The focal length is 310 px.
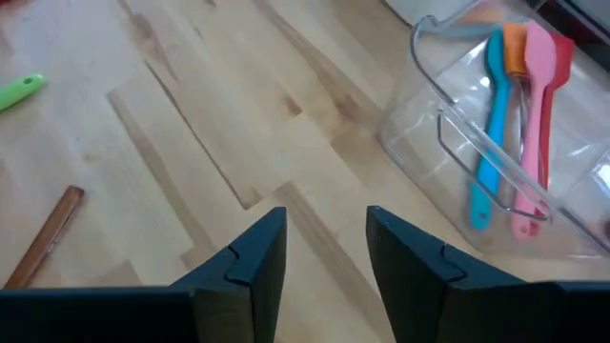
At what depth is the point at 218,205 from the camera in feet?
0.786

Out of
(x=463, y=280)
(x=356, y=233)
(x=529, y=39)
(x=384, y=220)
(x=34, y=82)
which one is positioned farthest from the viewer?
(x=529, y=39)

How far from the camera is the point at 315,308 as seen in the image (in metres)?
0.219

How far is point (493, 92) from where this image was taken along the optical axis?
0.285 m

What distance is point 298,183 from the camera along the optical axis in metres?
0.248

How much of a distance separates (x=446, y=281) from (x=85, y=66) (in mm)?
326

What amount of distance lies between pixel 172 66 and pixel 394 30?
21.2 centimetres

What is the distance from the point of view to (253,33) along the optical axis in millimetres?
294

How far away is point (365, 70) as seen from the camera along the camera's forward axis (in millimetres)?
288

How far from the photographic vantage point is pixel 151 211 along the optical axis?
0.771 feet

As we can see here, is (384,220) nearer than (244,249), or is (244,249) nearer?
(244,249)

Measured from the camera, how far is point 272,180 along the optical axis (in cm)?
24.8

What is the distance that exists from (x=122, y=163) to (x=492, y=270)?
0.259m

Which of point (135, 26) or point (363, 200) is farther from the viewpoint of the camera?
point (135, 26)

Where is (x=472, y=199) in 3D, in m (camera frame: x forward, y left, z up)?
(0.249, -0.136, -0.024)

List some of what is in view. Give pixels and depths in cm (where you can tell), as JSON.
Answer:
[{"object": "clear tub", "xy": [448, 143]}, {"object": "blue spatula", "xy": [491, 124], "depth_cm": 26.8}, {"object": "pink spatula", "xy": [534, 124], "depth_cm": 25.9}]

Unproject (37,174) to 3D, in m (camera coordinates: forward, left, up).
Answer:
(0.239, 0.206, -0.004)

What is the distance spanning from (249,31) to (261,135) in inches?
4.31
